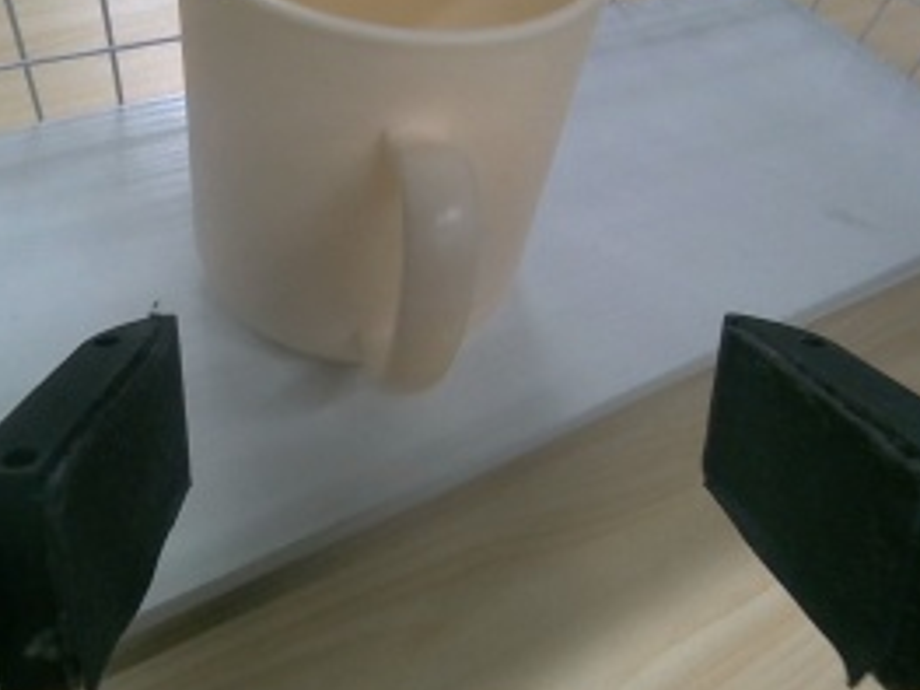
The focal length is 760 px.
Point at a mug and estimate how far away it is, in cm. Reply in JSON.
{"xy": [390, 106], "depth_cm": 12.7}
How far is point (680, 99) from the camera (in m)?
0.278
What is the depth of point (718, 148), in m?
0.261
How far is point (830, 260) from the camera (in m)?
0.232
